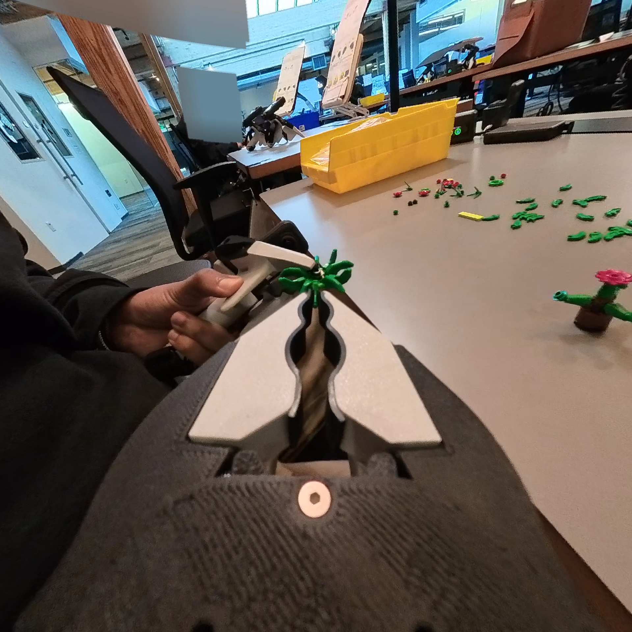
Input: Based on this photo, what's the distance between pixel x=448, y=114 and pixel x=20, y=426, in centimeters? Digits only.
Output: 73.8
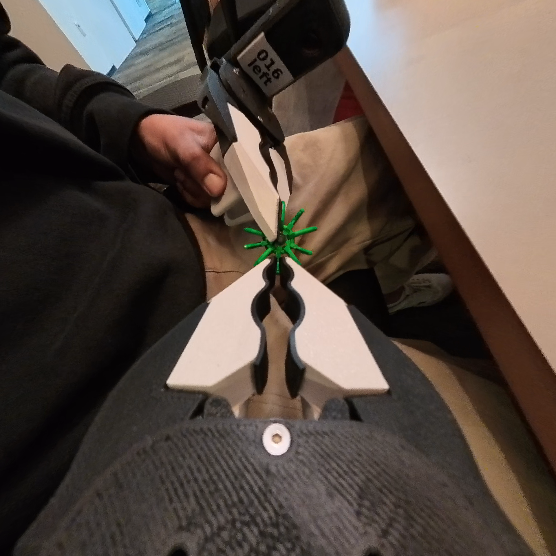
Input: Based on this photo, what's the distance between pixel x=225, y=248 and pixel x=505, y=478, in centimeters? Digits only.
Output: 23.4
